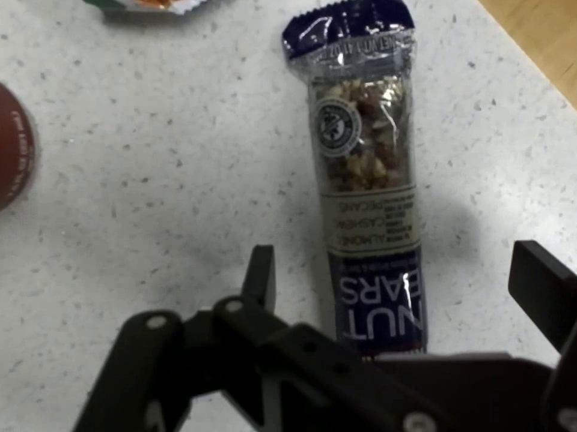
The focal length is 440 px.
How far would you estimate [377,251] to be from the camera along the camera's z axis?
0.154 meters

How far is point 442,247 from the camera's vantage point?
0.568 ft

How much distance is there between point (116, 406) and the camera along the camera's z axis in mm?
81

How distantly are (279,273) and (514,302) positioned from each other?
97 millimetres

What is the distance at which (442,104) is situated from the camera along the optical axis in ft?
0.535

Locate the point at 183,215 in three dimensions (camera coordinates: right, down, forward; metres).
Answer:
(-0.041, 0.000, 0.173)

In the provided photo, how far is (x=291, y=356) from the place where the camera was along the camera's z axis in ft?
0.284

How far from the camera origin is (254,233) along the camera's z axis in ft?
0.570

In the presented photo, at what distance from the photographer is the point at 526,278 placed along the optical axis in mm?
143

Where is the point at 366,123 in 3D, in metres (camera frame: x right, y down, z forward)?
(0.026, -0.031, 0.145)

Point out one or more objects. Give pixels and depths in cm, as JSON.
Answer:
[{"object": "nut bar", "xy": [366, 210], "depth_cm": 15.1}]

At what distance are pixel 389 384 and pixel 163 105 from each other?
0.130m

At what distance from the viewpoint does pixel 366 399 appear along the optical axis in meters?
0.074

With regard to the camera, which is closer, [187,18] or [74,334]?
[187,18]

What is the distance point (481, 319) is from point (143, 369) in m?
0.141

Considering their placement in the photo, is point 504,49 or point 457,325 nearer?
point 504,49

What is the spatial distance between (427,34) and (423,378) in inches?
4.92
